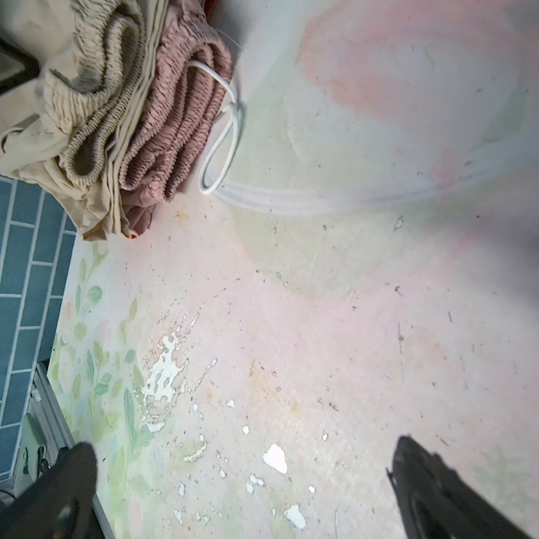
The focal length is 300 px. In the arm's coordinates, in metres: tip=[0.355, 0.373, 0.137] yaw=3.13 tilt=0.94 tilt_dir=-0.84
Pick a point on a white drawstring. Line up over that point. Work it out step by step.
White drawstring: at (230, 107)
Going straight down, the gripper lands at: (374, 395)
Offset right in the image ~ -0.103 m
Offset up in the image ~ 0.226 m
Image right, in the arm's axes = (cos(yaw), sin(yaw)) = (cos(3.13), sin(3.13)) = (-1.000, 0.012)
Image up, in the arm's axes = (-sin(yaw), cos(yaw)) = (-0.012, -1.000)
Move = offset right * image right + offset up * image up = -0.103 * (-1.000, 0.012) + 0.226 * (-0.012, -1.000) = (0.100, -0.227) m
New position = tip + move = (0.355, 0.373) + (0.100, -0.227) = (0.455, 0.146) m
Length of the move = sqrt(0.100**2 + (-0.227)**2) = 0.248 m
Lined up to begin with (within 0.02 m)? 0.248 >= 0.02, so no
